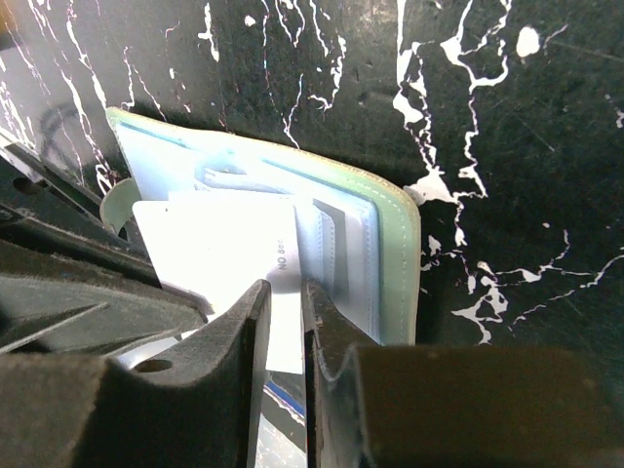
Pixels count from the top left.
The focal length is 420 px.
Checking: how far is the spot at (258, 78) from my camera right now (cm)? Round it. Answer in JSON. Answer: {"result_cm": 12}
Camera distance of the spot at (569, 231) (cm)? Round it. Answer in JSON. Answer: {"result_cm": 9}
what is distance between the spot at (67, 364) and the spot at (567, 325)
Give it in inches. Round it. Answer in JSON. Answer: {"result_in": 4}
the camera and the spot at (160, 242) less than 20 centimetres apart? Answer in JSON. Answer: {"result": true}
